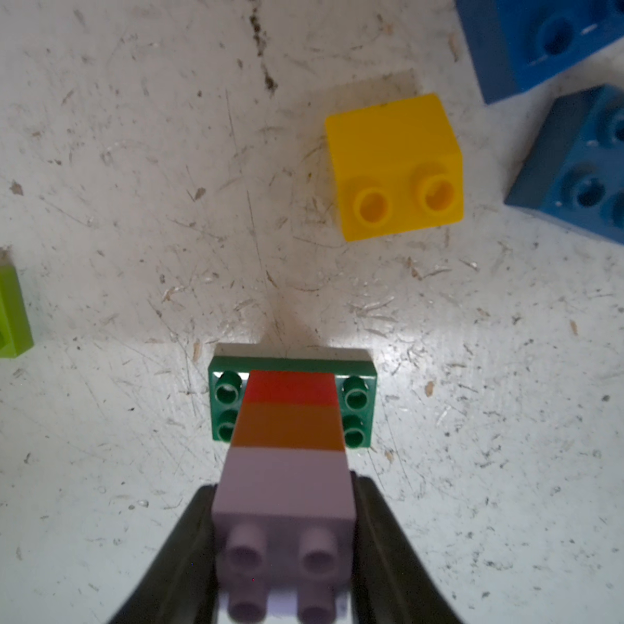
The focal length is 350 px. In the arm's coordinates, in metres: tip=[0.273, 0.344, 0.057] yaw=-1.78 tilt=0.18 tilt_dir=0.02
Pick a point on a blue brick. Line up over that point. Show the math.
Blue brick: pixel (613, 152)
Where the gripper would land: (282, 504)
Gap right in the image ≈ 0.093 m
Gap up in the image ≈ 0.087 m
Image right, in the arm's axes = (cos(yaw), sin(yaw)) = (cos(-1.78), sin(-1.78)) = (-0.208, -0.978)
Image up, in the arm's axes = (-sin(yaw), cos(yaw)) = (0.978, -0.208)
Move = gap right * image right + gap up * image up = 0.093 * (-0.208, -0.978) + 0.087 * (0.978, -0.208) = (0.066, -0.109) m
New position = tip + move = (0.273, 0.344) + (0.066, -0.109) = (0.339, 0.235) m
Distance to move = sqrt(0.066^2 + (-0.109)^2) = 0.127 m
Lined up already (within 0.02 m)? 0.127 >= 0.02, so no
